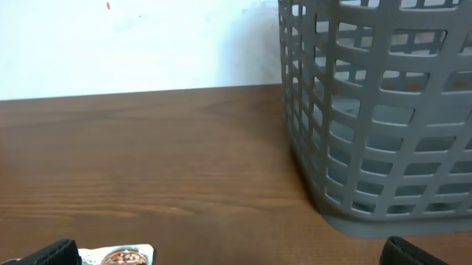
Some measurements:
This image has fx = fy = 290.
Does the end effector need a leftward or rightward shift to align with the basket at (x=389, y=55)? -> right
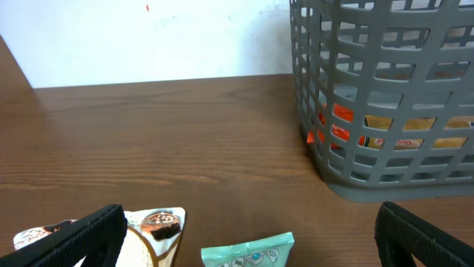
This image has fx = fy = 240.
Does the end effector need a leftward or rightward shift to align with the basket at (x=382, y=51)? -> right
